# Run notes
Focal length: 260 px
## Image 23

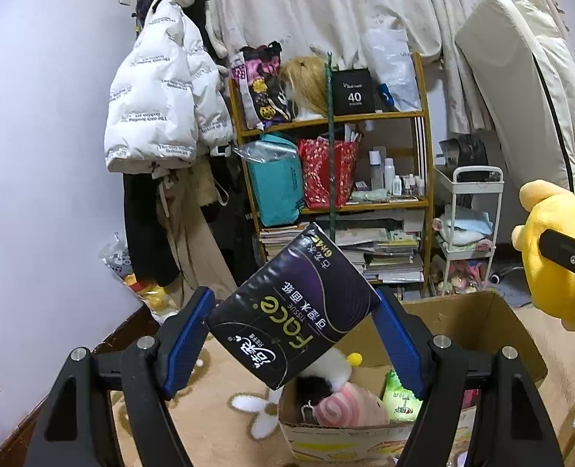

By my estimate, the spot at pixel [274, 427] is 23.6 centimeters from the camera.
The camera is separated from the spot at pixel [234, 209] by 110.6 centimeters.
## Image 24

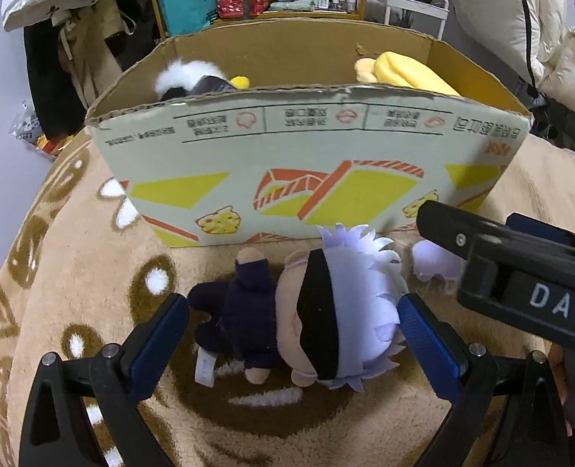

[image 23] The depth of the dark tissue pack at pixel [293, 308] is 9.8 centimeters.
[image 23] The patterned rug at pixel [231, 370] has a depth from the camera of 33.1 centimeters.
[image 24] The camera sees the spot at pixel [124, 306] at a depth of 14.8 centimeters.
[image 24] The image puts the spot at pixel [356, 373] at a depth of 10.1 centimeters.
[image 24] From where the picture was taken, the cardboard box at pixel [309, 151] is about 10.7 centimeters away.
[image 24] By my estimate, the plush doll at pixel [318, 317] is 10.4 centimeters from the camera.
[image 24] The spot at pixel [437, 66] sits 16.9 centimeters from the camera.
